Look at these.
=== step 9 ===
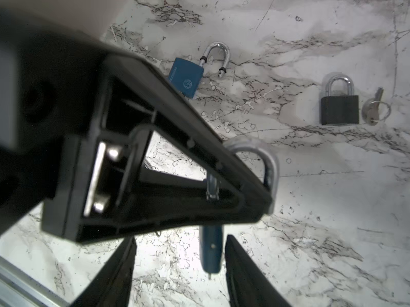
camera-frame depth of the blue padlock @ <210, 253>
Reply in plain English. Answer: Around 90 millimetres.
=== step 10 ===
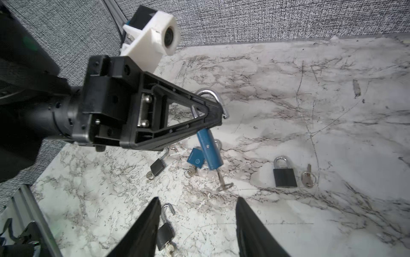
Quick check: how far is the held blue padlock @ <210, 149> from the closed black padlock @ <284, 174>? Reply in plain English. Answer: Just about 195 millimetres.
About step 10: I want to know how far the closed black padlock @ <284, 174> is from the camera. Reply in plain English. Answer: Its depth is about 247 millimetres.
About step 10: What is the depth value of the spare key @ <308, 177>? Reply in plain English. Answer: It's 239 millimetres away.
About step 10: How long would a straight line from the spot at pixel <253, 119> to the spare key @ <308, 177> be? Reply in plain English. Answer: It's about 141 millimetres.
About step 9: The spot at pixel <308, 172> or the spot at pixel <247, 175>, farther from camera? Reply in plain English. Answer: The spot at pixel <308, 172> is farther.
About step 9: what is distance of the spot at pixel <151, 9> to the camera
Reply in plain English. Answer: Roughly 212 millimetres.
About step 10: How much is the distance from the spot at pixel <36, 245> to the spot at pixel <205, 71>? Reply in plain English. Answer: Close to 624 millimetres.
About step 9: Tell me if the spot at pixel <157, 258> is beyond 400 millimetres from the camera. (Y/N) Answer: N.
